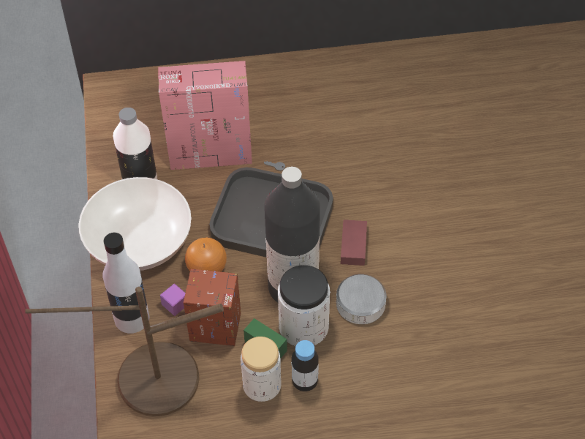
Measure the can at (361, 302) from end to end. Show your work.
Physical size ≈ 8.7 cm
Opposite edges: (361, 274), (361, 323)
Apparent size = 323 − 274 = 49 px
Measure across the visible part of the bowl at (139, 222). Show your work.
Physical size ≈ 19.5 cm
Opposite edges: (81, 213), (188, 231)
Apparent size = √((188 − 81)² + (231 − 213)²) = 109 px
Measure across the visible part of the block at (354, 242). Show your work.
Physical size ≈ 4.1 cm
Opposite edges: (341, 241), (365, 243)
Apparent size = √((365 − 341)² + (243 − 241)²) = 24 px
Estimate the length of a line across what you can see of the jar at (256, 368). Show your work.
Physical size ≈ 6.1 cm
Opposite edges: (241, 370), (280, 367)
Apparent size = √((280 − 241)² + (370 − 367)²) = 39 px
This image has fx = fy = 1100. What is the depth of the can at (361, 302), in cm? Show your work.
Depth = focal length × physical size / apparent size = 1100 × 8.7 / 49 = 195.3 cm
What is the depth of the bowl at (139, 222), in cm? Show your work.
Depth = focal length × physical size / apparent size = 1100 × 19.5 / 109 = 196.8 cm
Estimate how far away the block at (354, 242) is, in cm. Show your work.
Depth = focal length × physical size / apparent size = 1100 × 4.1 / 24 = 187.9 cm
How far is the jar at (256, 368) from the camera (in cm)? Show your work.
Depth = focal length × physical size / apparent size = 1100 × 6.1 / 39 = 172.1 cm
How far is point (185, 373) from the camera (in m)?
1.811
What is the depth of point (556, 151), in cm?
210.4
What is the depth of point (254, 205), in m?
2.028
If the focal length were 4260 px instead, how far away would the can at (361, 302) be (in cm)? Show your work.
Depth = focal length × physical size / apparent size = 4260 × 8.7 / 49 = 756.4 cm
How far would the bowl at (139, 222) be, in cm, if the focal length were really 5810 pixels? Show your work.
Depth = focal length × physical size / apparent size = 5810 × 19.5 / 109 = 1039.4 cm
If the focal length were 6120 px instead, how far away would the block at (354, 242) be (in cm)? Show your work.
Depth = focal length × physical size / apparent size = 6120 × 4.1 / 24 = 1045.5 cm
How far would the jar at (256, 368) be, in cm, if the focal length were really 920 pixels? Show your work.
Depth = focal length × physical size / apparent size = 920 × 6.1 / 39 = 143.9 cm
